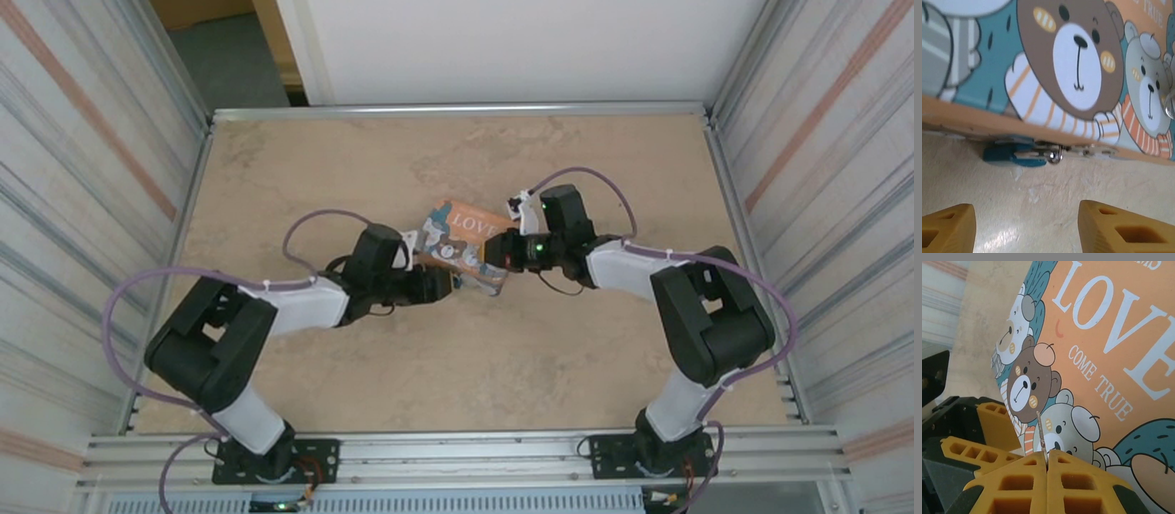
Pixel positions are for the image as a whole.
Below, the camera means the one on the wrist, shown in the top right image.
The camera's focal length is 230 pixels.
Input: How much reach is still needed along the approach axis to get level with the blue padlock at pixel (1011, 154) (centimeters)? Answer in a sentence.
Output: The gripper's remaining advance to be level with the blue padlock at pixel (1011, 154) is 2.3 centimeters.
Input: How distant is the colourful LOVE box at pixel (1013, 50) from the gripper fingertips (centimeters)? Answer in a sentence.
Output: Measured from the fingertips, the colourful LOVE box at pixel (1013, 50) is 6.5 centimeters away.
